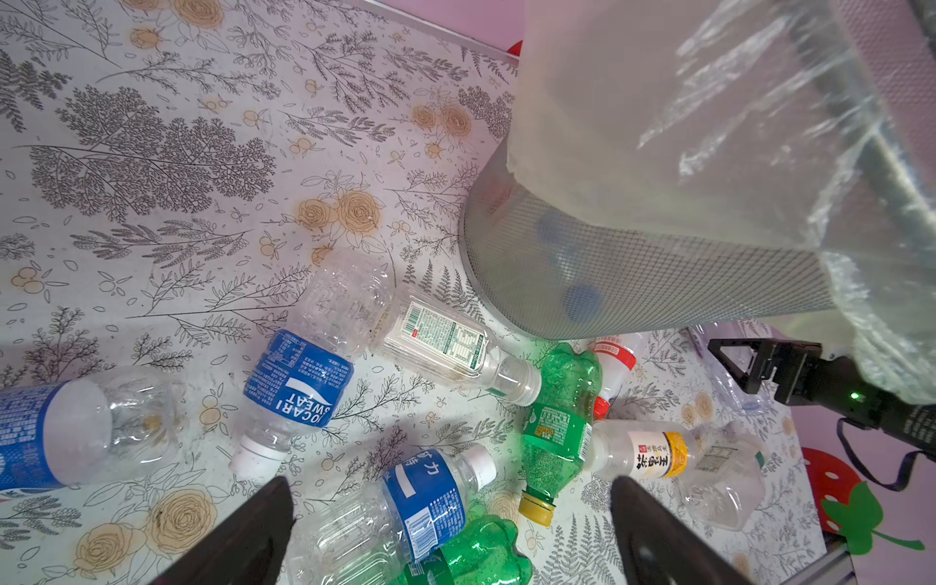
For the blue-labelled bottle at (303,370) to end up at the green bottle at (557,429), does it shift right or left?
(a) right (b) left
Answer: a
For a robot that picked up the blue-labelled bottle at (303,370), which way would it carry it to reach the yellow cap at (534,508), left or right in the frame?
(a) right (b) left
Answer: a
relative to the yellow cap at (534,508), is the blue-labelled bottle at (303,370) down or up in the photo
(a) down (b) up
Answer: b
